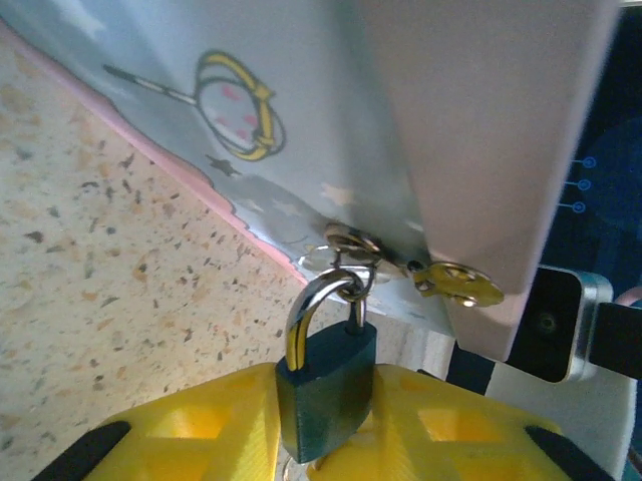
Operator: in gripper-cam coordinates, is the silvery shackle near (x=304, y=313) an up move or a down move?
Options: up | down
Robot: up
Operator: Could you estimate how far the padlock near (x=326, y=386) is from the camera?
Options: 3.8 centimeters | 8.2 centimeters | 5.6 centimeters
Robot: 8.2 centimeters
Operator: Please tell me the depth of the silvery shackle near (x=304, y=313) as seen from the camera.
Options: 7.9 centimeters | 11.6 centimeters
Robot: 7.9 centimeters
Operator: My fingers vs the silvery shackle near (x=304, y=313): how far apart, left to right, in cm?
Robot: left by 0.5 centimeters
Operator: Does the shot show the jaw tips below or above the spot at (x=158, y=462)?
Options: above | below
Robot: above
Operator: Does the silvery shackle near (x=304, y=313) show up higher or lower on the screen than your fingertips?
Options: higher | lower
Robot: higher
